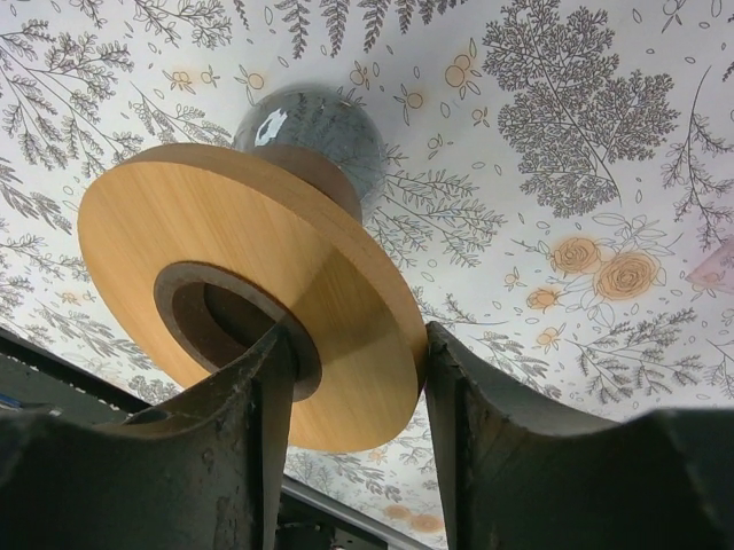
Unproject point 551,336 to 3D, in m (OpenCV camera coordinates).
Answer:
(0.140, 0.045, 0.336)

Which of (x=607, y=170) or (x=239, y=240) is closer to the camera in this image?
(x=239, y=240)

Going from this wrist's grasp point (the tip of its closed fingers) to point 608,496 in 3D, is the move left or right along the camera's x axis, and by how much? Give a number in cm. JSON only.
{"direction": "right", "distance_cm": 2.6}

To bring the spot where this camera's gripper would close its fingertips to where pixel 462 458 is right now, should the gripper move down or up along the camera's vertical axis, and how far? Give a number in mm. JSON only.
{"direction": "down", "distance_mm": 19}

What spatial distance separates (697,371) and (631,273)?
121mm

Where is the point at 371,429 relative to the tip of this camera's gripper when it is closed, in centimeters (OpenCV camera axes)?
(0.4, 3.3, 0.0)

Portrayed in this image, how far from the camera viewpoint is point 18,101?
261mm

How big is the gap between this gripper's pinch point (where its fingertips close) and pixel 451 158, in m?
0.154

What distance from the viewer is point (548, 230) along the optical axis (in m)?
0.287

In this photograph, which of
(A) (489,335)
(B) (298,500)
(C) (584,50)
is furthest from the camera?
(B) (298,500)

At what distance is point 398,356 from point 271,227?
48 millimetres

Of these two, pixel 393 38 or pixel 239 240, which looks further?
pixel 393 38

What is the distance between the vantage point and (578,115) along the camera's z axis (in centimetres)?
24.6

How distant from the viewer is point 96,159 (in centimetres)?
27.9

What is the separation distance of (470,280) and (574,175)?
0.093m

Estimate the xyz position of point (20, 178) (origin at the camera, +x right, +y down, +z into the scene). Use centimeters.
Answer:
(-22.4, -6.4, 28.9)

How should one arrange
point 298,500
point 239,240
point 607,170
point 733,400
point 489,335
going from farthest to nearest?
1. point 298,500
2. point 733,400
3. point 489,335
4. point 607,170
5. point 239,240

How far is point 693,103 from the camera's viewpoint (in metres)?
0.238

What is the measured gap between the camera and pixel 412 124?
0.255 m

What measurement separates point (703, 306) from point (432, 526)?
0.361 m

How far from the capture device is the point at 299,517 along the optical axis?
0.487 meters

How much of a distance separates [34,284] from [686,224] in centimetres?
45.8

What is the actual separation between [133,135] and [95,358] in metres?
0.211

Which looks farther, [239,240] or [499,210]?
[499,210]

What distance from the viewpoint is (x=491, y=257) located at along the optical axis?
0.300 m

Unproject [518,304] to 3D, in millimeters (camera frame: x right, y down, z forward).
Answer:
(110, 20, 321)

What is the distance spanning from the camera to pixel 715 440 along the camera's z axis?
0.032 meters
